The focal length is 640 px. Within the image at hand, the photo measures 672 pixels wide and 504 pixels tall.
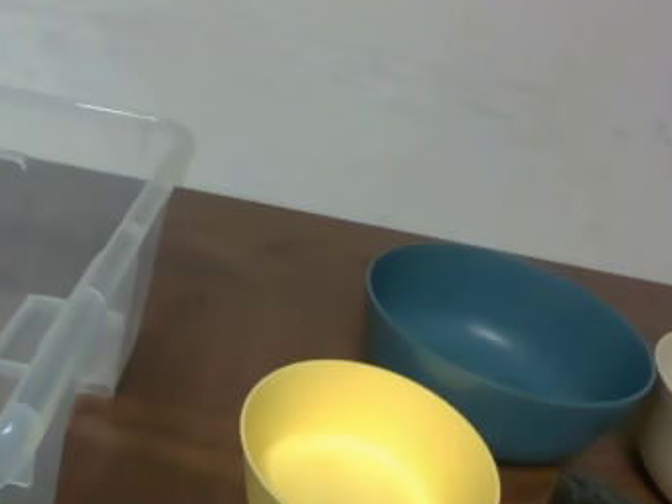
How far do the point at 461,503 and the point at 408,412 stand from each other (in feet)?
0.170

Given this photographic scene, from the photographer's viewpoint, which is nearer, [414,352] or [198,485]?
[198,485]

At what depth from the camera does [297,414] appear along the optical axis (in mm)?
334

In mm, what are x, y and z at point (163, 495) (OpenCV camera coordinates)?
(-82, 115, 290)

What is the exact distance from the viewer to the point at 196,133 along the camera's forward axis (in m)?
0.569

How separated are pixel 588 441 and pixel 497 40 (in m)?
0.332

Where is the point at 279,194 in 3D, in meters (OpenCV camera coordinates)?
(-0.055, -0.053, 0.604)

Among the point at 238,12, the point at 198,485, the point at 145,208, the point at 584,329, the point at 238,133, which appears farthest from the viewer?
the point at 238,133

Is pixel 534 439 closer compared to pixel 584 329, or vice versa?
pixel 534 439

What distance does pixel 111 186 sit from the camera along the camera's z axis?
35.5cm

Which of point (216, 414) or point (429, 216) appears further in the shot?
point (429, 216)

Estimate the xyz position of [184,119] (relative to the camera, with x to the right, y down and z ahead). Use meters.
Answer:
(-0.135, -0.118, 0.561)

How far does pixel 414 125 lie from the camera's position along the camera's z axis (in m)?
0.580

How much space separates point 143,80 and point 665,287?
0.521m

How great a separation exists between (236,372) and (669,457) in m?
0.244

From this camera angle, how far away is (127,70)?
535mm

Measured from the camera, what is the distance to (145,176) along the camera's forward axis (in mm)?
354

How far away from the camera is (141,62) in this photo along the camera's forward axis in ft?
1.750

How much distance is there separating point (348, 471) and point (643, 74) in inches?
16.81

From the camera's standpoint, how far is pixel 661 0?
552 millimetres

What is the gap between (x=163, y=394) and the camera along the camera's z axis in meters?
0.351

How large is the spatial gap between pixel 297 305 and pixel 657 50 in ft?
1.180

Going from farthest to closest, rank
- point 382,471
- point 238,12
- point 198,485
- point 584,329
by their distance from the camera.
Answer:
point 238,12 > point 584,329 > point 382,471 > point 198,485
